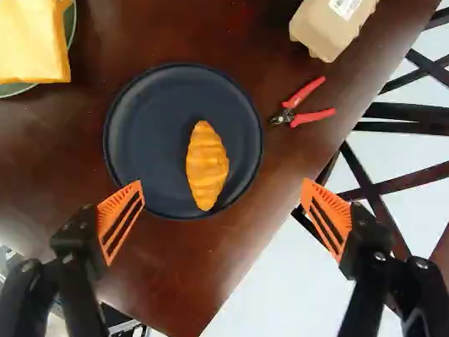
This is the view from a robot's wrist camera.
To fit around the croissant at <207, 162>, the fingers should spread 6.5 centimeters.
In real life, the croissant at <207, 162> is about 14.5 centimeters long.
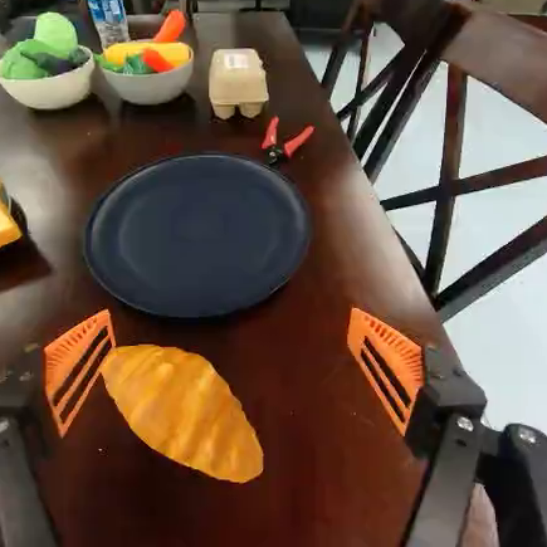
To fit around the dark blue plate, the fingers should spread 25.6 centimeters.
